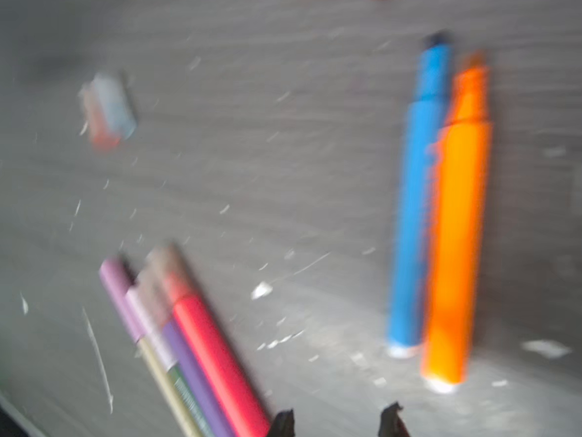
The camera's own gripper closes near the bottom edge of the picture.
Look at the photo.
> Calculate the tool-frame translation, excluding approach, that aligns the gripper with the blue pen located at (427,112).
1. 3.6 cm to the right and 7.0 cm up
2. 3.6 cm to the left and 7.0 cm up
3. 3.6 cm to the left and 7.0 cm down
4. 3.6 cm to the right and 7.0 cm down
1
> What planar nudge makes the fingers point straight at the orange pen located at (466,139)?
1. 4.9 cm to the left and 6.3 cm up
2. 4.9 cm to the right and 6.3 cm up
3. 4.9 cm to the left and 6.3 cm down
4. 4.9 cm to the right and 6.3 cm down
2
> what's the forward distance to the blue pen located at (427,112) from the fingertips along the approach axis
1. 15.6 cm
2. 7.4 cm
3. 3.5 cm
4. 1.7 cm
2
